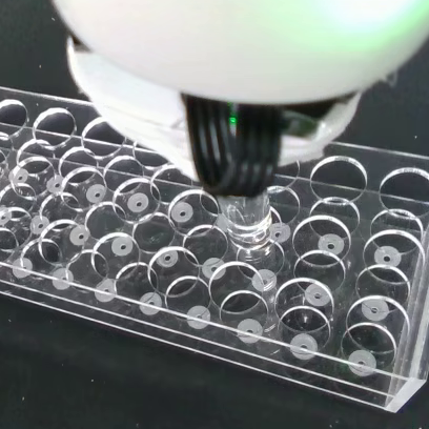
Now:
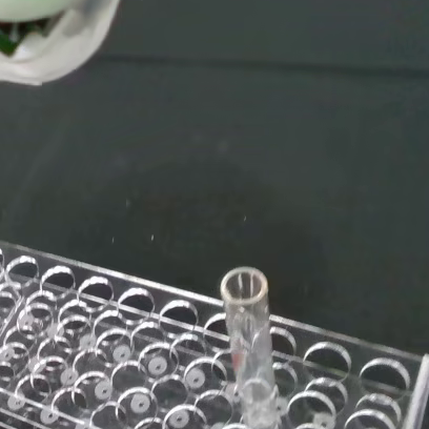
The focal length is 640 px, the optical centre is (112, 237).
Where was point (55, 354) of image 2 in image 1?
[16, 204]
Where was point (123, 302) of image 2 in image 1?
[89, 134]
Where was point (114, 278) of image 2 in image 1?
[74, 106]
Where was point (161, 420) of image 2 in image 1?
[146, 263]
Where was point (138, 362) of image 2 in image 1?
[113, 202]
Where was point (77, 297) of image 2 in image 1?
[33, 134]
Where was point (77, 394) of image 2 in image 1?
[48, 246]
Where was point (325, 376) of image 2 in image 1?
[336, 195]
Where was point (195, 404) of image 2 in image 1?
[183, 242]
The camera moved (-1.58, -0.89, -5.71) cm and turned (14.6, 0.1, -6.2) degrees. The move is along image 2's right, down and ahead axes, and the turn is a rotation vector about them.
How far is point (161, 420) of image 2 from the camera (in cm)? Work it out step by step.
Same point in image 1: (146, 263)
Lens distortion: small
With the camera's turn undone = (146, 263) rotated by (-14.6, -0.1, 6.2) degrees = (134, 435)
Disparity in x = 134 − 161 = -27 px
Pixels from centre = 134 − 112 = 22 px
Depth = (focal length × move right − pixels from centre × move ahead) ÷ disparity = (640 × (-1.58) − 22 × (-5.71)) ÷ (-27) = (-1011.2 − (-125.62)) ÷ (-27) = -885.58 ÷ (-27) = 32.8 cm
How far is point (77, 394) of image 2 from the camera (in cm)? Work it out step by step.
Same point in image 1: (48, 246)
Lens distortion: small
With the camera's turn undone = (48, 246) rotated by (-14.6, -0.1, 6.2) degrees = (35, 406)
Disparity in x = 35 − 77 = -42 px
Pixels from centre = 35 − 112 = -77 px
Depth = (focal length × move right − pixels from centre × move ahead) ÷ disparity = (640 × (-1.58) − (-77) × (-5.71)) ÷ (-42) = (-1011.2 − 439.67) ÷ (-42) = -1450.87 ÷ (-42) = 34.5 cm
